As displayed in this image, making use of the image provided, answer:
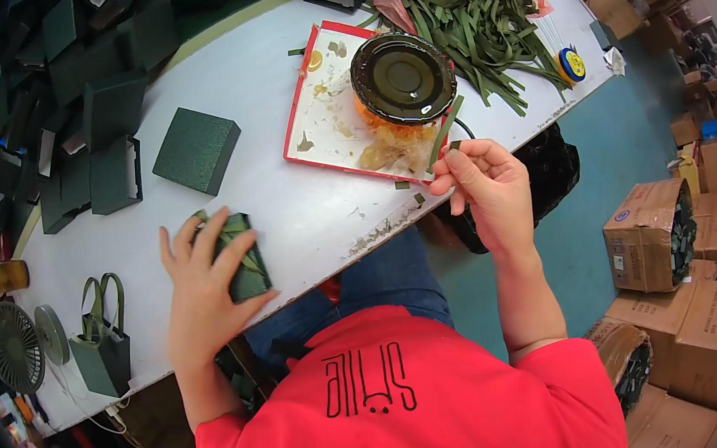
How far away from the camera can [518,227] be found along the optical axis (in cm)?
22.6

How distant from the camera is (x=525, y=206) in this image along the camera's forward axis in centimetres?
22.5

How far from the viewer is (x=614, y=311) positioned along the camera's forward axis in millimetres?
1060

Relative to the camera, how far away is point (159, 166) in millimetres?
276

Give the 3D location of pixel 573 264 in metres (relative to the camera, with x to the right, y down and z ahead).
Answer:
(1.118, 0.221, 1.117)

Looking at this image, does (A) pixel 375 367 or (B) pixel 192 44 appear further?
(B) pixel 192 44

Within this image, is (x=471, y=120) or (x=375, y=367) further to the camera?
(x=471, y=120)

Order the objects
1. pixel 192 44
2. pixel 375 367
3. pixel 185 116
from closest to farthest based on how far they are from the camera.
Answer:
pixel 375 367 < pixel 185 116 < pixel 192 44

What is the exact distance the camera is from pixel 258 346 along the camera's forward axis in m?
0.46

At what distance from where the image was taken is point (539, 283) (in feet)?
0.83

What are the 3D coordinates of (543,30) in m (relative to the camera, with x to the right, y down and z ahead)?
(0.384, -0.405, 0.376)

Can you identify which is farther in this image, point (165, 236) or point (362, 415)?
point (165, 236)

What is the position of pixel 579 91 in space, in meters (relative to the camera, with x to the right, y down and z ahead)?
(0.447, -0.269, 0.382)

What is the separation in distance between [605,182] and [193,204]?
193.4 cm

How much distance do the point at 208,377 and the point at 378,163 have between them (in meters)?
0.32

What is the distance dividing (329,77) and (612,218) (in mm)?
1717

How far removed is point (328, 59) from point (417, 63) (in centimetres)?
12.4

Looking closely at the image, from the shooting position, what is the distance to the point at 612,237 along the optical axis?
108.0cm

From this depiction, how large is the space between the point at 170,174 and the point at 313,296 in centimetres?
33.9

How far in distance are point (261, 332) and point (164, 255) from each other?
0.26 meters

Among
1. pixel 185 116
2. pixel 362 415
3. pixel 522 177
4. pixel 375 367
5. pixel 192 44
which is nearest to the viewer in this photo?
pixel 362 415

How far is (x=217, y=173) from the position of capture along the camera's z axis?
299 millimetres

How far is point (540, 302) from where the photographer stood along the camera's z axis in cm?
26.2
